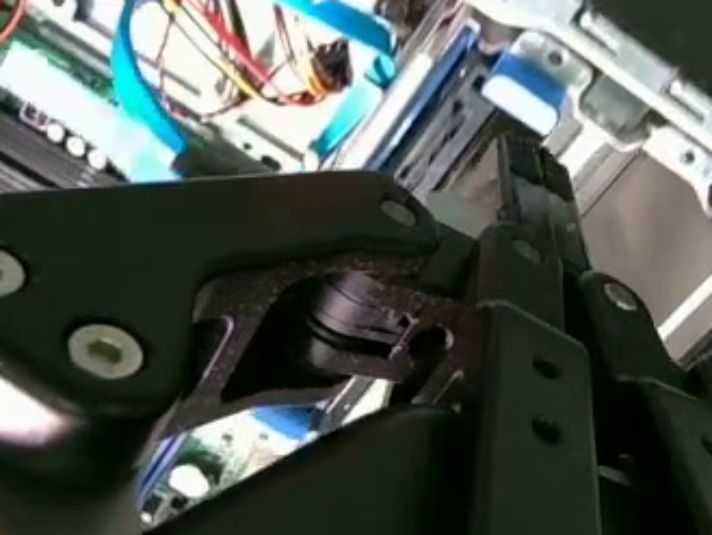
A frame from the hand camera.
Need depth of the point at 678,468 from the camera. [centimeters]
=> 8.7cm.
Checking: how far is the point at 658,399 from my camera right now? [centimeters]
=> 9.7cm.
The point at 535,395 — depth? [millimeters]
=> 87mm.
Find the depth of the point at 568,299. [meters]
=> 0.126m.
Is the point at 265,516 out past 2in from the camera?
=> Yes.
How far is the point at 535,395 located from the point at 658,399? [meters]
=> 0.020m.
